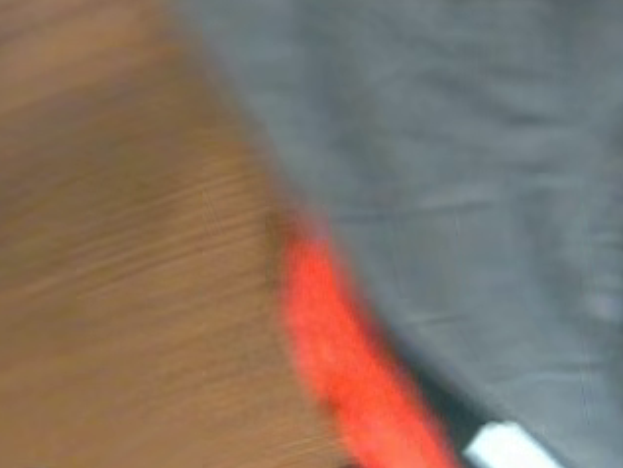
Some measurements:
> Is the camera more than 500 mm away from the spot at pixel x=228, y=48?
no
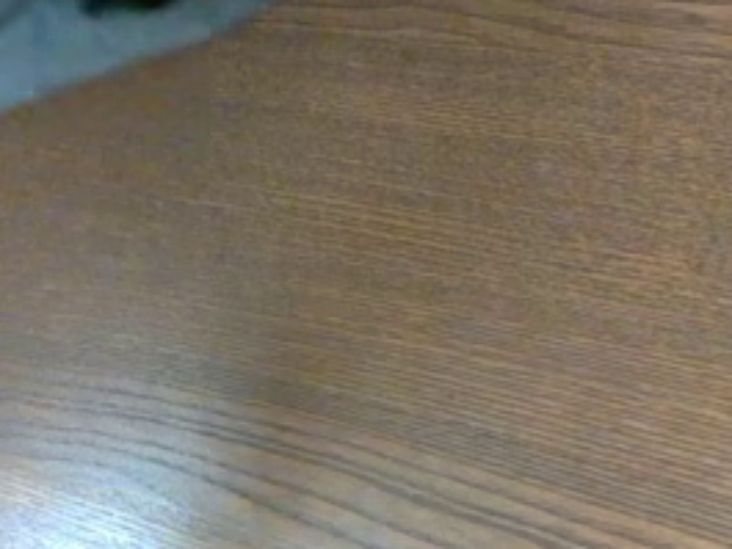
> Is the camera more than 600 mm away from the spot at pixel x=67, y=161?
no
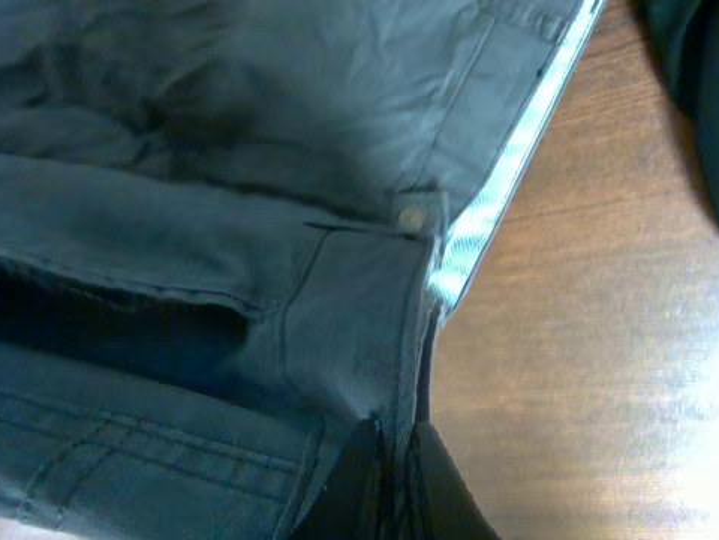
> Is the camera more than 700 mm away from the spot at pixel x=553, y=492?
no
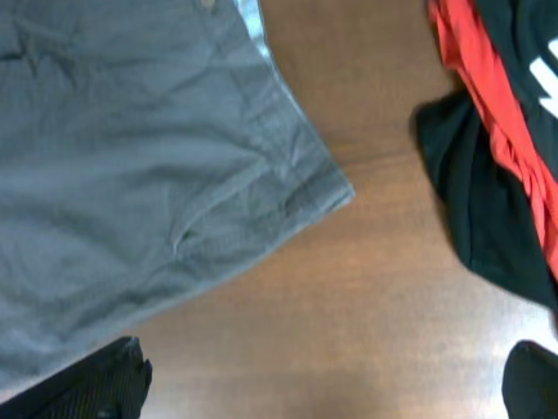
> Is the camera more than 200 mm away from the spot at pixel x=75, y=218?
yes
